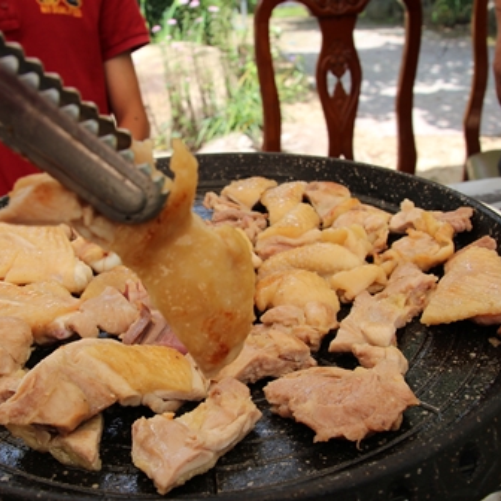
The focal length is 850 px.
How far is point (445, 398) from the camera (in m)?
0.39
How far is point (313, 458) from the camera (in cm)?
36.7
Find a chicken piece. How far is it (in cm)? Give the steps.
Pixel: (166, 258)
Edges: (38, 175), (252, 321)
Span in the image = √((252 - 38)² + (321 - 175)²) = 259 px
Actual span ≈ 11.0 cm
Distance = focal length × actual span / span in the image = 850 × 11.0 / 259 = 36.1 cm
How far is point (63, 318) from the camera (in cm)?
42.8
